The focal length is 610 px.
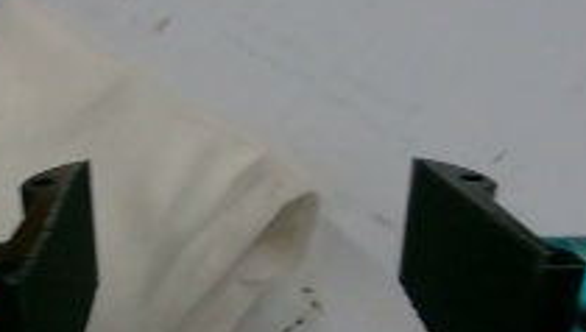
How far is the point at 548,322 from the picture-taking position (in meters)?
0.079

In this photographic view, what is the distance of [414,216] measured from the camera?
109mm

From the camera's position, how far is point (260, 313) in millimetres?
158

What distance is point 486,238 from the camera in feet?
0.285

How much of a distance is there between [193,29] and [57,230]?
155mm

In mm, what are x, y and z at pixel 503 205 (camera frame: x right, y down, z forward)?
(56, 11, 175)

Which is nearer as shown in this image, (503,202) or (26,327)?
(26,327)

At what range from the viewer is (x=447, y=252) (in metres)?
0.096

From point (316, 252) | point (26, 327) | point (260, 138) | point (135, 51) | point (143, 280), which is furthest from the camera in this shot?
point (135, 51)

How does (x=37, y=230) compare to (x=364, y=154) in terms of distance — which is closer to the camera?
(x=37, y=230)

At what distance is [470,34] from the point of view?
21.4cm

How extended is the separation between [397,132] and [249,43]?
0.206 feet

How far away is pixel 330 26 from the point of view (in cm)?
22.0

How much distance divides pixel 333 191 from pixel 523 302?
0.102 m

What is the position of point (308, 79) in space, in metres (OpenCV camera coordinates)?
(0.004, -0.028, 0.206)

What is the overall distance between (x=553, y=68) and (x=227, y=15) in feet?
0.358

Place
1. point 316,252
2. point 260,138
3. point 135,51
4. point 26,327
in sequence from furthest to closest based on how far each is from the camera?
point 135,51
point 260,138
point 316,252
point 26,327

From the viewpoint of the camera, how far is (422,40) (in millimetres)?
214

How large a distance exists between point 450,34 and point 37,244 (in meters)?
0.173

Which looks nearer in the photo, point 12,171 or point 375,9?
point 12,171

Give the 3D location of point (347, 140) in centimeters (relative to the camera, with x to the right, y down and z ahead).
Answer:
(1.6, -0.7, 19.0)

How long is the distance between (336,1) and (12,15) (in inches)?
4.80

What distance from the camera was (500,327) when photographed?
84mm
